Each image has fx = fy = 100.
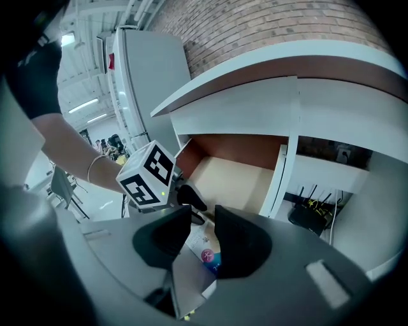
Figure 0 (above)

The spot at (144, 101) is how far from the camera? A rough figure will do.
That's 493 mm.
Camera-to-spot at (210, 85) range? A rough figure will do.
109 mm, roughly.
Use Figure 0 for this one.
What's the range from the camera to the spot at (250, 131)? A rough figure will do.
The spot at (250, 131) sits about 146 mm away.
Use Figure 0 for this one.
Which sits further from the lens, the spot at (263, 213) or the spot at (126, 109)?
The spot at (126, 109) is the farther one.
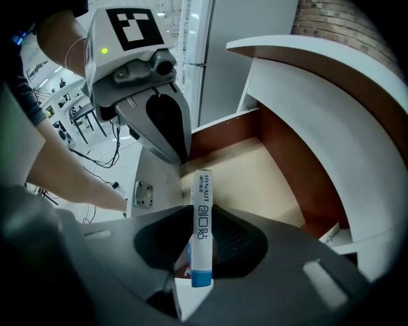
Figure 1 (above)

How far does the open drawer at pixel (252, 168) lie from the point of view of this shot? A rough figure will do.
I'd say 243 mm.
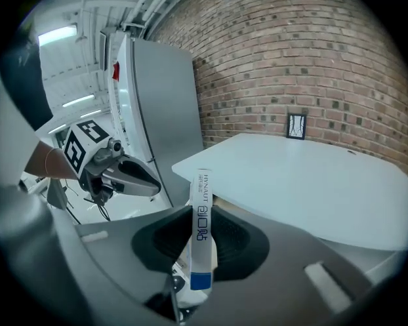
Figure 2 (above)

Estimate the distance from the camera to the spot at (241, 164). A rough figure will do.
318 mm or so.
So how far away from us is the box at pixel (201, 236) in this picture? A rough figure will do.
The box at pixel (201, 236) sits about 105 mm away.
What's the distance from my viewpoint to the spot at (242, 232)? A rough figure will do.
Estimated at 67 mm.
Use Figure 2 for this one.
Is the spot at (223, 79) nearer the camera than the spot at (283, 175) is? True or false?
False
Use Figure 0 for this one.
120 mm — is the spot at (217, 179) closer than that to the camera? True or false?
False
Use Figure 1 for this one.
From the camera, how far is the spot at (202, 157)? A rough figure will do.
It's 317 mm away.
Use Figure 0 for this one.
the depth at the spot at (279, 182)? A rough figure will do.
120 mm.
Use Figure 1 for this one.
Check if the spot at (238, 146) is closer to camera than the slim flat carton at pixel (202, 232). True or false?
False
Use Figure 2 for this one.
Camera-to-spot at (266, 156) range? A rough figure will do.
347 mm.
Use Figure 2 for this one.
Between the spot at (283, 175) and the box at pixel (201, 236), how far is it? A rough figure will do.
264 mm
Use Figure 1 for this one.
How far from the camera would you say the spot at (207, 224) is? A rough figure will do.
98 mm or so.
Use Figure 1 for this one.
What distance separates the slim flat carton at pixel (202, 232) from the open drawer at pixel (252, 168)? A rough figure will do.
Straight line: 206 mm.
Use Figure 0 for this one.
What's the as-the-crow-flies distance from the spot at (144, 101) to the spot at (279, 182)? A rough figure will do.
Estimated: 738 mm.
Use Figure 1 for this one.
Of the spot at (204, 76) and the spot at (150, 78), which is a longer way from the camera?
Farther: the spot at (204, 76)
